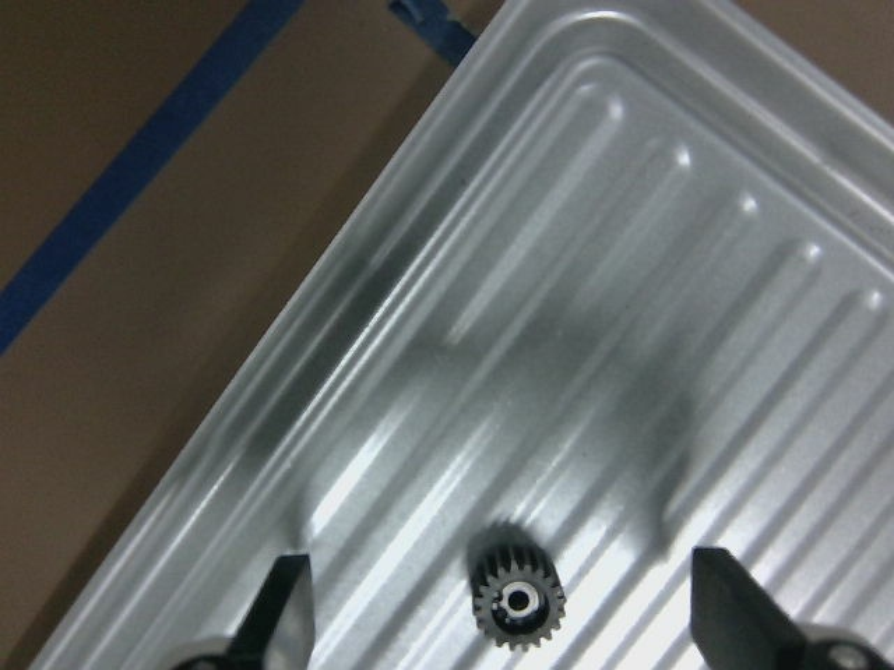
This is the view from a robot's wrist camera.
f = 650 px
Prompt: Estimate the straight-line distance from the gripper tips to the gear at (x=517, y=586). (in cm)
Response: About 1.1 cm.

